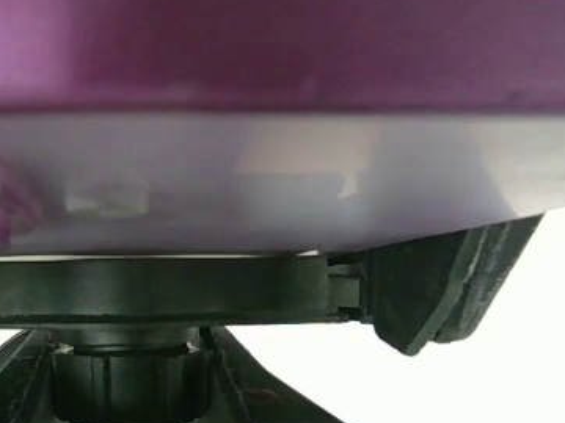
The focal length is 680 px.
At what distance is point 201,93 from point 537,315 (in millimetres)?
362

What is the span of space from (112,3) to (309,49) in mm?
13

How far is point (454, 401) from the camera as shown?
351mm

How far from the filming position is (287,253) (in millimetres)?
116

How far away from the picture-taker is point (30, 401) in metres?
0.092

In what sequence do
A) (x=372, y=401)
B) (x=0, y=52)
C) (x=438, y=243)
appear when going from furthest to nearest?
(x=372, y=401) → (x=438, y=243) → (x=0, y=52)

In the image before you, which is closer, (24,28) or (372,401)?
(24,28)

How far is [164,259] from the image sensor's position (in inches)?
4.38

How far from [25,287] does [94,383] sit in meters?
0.021

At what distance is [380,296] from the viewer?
125mm

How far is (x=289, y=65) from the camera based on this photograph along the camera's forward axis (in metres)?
0.047

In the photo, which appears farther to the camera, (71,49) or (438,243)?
(438,243)

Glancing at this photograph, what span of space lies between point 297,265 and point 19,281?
4.7 centimetres

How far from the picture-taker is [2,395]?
9.5cm

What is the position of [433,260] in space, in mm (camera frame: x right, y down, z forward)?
(23, 8, 112)

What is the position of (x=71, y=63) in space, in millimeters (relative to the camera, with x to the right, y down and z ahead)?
(-14, -10, 43)

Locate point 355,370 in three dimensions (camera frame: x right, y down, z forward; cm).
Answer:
(3.4, 7.8, 34.4)

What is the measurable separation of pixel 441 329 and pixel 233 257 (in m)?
0.037

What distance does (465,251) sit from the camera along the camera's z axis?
10.6 cm

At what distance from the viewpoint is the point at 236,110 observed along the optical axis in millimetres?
47

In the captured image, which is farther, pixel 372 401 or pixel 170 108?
pixel 372 401

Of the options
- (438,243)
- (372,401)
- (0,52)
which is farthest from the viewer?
(372,401)
